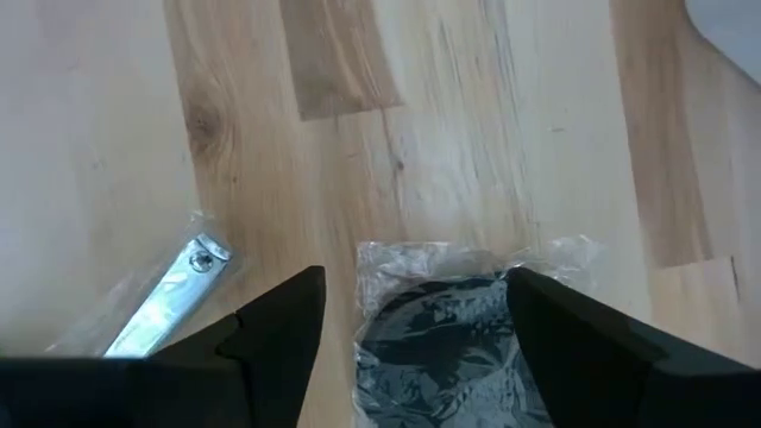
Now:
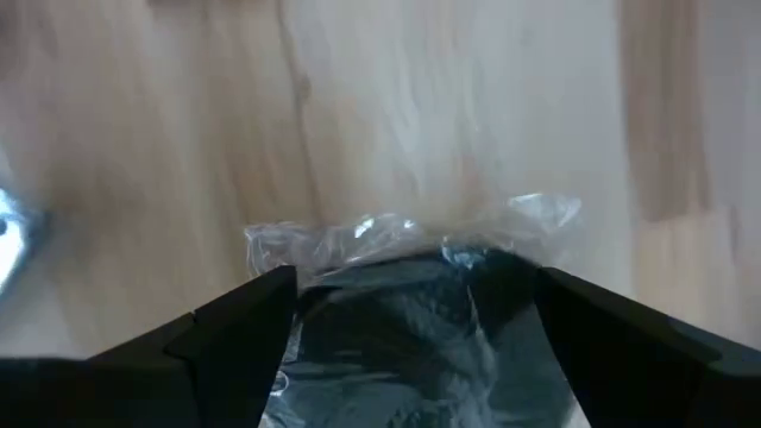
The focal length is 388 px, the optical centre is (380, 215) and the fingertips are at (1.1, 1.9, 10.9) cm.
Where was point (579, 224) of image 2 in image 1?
[604, 261]
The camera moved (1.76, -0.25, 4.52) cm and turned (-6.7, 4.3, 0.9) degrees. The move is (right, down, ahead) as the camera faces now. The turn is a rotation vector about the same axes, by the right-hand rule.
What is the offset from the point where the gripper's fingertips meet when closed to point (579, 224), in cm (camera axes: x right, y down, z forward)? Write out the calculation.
Same point in image 1: (604, 261)
Lens distortion: small
Corrected for the turn = (604, 261) rotated by (6.7, -4.3, -0.9) degrees = (566, 211)
Disparity in x = 566 - 579 = -13 px
Pixels from centre = 566 - 380 = 186 px
Depth = (focal length * move right - pixels from centre * move ahead) / disparity = (388 * 1.76 - 186 * 4.52) / (-13) = (682.88 - 840.72) / (-13) = -157.84 / (-13) = 12.1 cm
Right of the camera = (x - centre x) * depth / focal length = (579 - 380) * 12.1 / 388 = 6.2 cm
Down from the camera = (y - centre y) * depth / focal length = (224 - 215) * 12.1 / 388 = 0.3 cm
From the fingertips = (right, down, depth) - fingertips = (6.2, 0.3, 12.1) - (1.1, 1.9, 10.9) = (5.1, -1.6, 1.2) cm
Between the fingers? no
